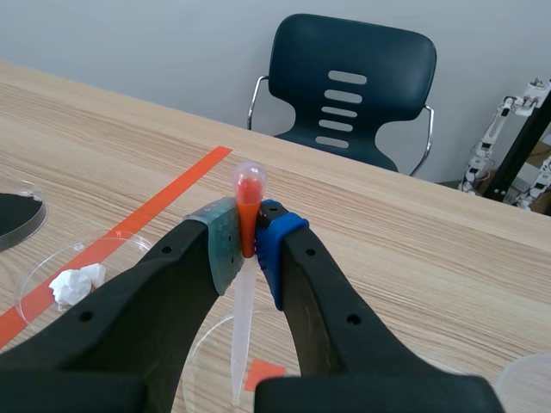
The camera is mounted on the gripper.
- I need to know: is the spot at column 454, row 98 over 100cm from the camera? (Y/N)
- Y.
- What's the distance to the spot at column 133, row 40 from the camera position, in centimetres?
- Depth: 90.4cm.
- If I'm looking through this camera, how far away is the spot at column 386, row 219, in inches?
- 13.6in, roughly.
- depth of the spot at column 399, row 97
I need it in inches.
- Estimated at 36.3in.
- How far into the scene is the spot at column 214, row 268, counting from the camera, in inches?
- Roughly 4.0in.
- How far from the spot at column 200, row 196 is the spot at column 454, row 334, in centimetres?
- Roughly 25.1cm in a straight line.
